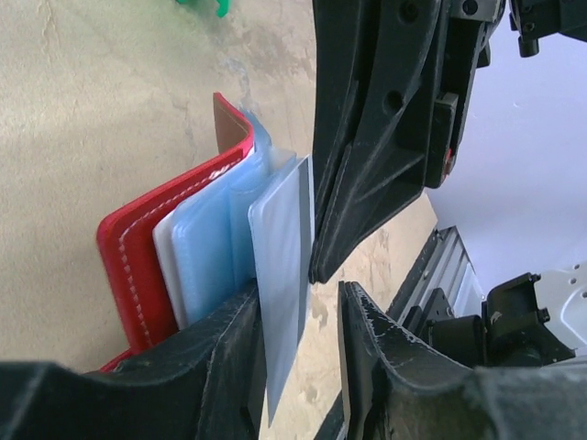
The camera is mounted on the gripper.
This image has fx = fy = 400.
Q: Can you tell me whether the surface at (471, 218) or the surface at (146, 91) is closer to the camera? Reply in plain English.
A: Comparing how far the surface at (471, 218) and the surface at (146, 91) are from the camera, the nearer is the surface at (146, 91).
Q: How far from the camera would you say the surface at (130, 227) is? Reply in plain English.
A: From the viewpoint of this photo, the surface at (130, 227) is 9.7 centimetres away.
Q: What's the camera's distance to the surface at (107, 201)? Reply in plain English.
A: Seen from the camera, the surface at (107, 201) lies at a depth of 22.3 centimetres.
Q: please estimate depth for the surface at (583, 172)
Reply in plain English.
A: The surface at (583, 172) appears at a camera distance of 55.9 centimetres.
